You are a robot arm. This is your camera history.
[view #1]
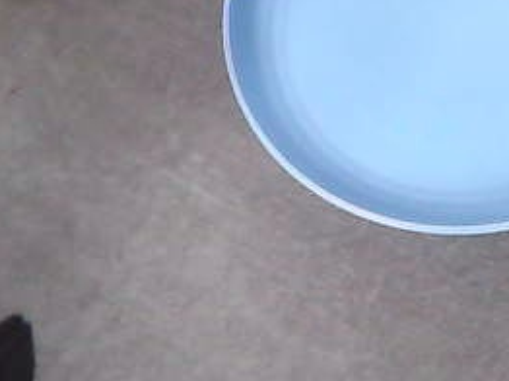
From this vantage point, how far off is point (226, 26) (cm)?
37.5 centimeters
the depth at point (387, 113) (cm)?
36.3 centimeters
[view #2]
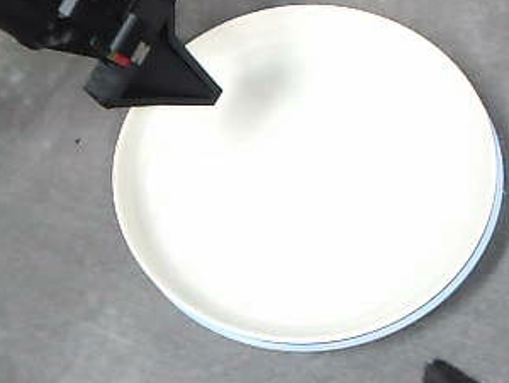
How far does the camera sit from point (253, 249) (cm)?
42.2 centimeters
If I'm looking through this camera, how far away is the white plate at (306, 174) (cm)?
44.0 centimeters
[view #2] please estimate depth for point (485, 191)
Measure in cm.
40.0 centimeters
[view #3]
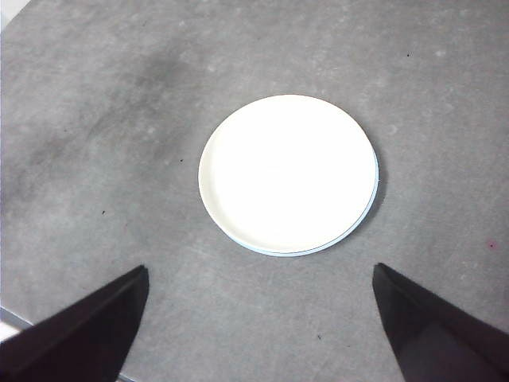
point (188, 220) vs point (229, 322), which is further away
point (188, 220)
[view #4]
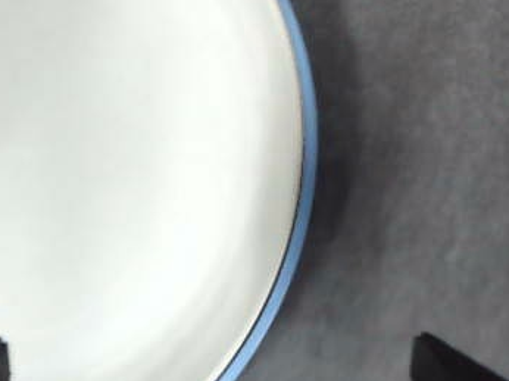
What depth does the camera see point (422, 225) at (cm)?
19.6 centimeters
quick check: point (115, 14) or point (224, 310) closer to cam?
point (224, 310)
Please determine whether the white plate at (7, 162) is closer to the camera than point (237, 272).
no
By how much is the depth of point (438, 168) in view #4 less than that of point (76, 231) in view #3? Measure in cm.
26.9 centimeters
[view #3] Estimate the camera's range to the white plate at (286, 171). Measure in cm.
44.0 centimeters
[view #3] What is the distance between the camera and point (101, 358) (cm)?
9.3 centimeters
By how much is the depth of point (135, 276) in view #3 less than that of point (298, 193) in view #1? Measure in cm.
25.9 centimeters
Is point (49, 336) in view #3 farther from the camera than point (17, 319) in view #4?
no
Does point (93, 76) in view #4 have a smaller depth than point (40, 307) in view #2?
yes
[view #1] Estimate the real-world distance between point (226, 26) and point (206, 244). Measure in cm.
9.4 centimeters
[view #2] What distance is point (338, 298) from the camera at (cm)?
40.0 centimeters
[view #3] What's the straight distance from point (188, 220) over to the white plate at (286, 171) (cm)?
13.5 centimeters
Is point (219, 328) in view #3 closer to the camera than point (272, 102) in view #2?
yes
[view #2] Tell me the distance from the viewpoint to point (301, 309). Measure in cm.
39.9 centimeters
